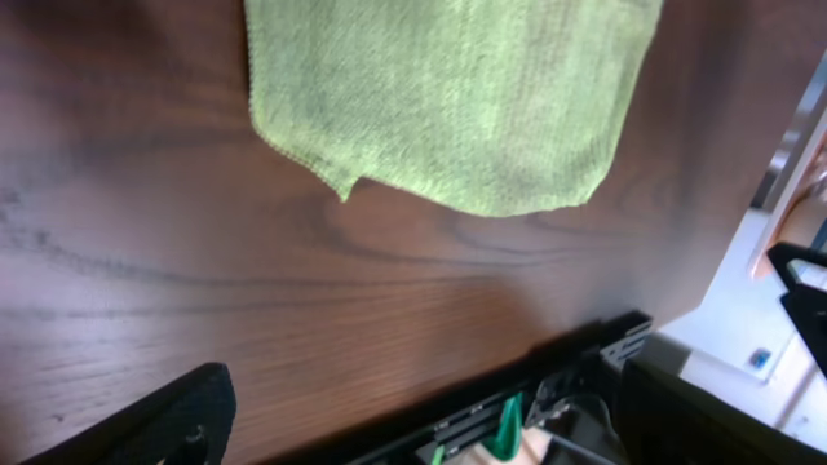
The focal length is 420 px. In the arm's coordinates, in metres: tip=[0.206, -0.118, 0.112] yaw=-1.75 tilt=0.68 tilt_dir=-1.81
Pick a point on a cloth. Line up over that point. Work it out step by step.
Cloth: pixel (452, 98)
Where the gripper would land: (233, 204)
Offset right in the picture ≈ 0.125 m
Offset up in the picture ≈ 0.031 m
Picture right, in the arm's axes = (cos(yaw), sin(yaw)) = (cos(-1.75), sin(-1.75)) = (-0.178, -0.984)
Picture up, in the arm's axes = (-sin(yaw), cos(yaw)) = (0.984, -0.178)
Move = offset right × picture right + offset up × picture up = 0.125 × (-0.178, -0.984) + 0.031 × (0.984, -0.178) = (0.008, -0.129) m
New position = tip + move = (0.206, -0.118) + (0.008, -0.129) = (0.214, -0.247) m
Length of the move = √(0.008² + (-0.129)²) = 0.129 m
Lined up to begin with (within 0.02 m)? 0.129 ≥ 0.02, so no
